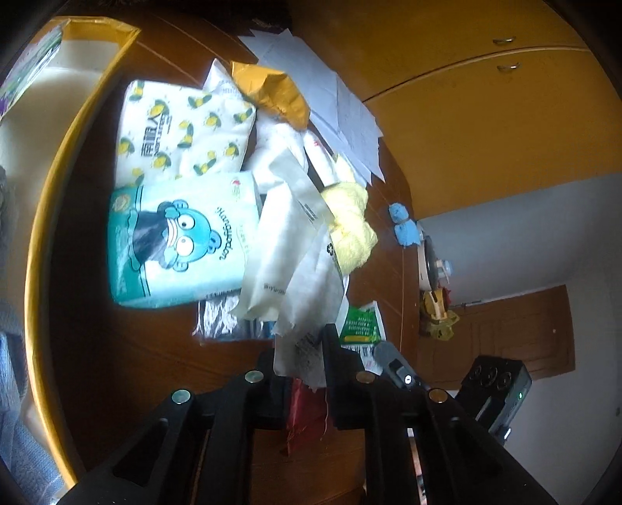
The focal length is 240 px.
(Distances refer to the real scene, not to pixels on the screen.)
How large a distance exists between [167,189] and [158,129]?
3.1cm

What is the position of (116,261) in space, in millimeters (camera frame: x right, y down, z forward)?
(-79, -3, 76)

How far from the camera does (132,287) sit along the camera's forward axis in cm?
8.0

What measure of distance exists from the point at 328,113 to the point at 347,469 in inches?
17.87

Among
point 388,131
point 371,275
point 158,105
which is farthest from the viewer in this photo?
point 388,131

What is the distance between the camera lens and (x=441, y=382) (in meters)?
2.056

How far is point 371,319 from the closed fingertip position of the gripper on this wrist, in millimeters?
76

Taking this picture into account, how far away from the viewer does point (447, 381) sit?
6.618 feet

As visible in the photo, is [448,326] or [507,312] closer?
[448,326]

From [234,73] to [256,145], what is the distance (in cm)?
7.8

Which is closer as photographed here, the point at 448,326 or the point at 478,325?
the point at 448,326

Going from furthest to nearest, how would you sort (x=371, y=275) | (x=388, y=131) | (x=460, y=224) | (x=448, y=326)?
(x=448, y=326)
(x=460, y=224)
(x=388, y=131)
(x=371, y=275)

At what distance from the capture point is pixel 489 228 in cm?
140.0

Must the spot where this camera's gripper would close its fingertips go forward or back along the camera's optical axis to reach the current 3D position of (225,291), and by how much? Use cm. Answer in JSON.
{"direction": "back", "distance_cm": 2.7}

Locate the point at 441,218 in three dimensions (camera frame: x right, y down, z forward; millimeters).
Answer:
(940, -345, 1465)

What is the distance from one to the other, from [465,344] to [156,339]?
277.1cm

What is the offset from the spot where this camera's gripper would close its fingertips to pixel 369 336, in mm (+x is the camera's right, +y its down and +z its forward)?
(50, 20, 50)

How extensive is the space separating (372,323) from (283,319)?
11.2cm

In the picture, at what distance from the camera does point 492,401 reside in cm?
14.2

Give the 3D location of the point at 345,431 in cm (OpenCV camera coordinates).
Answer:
(3.8, 16.5, 19.8)

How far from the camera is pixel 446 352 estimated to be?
7.111 ft

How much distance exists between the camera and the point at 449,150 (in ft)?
1.558

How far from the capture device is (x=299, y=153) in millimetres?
158

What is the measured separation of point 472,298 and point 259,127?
286.5 centimetres

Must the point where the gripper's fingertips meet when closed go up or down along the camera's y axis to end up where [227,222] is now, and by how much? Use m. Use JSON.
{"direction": "up", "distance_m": 0.055}

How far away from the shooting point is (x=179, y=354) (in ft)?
0.353

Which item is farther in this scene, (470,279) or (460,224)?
(470,279)
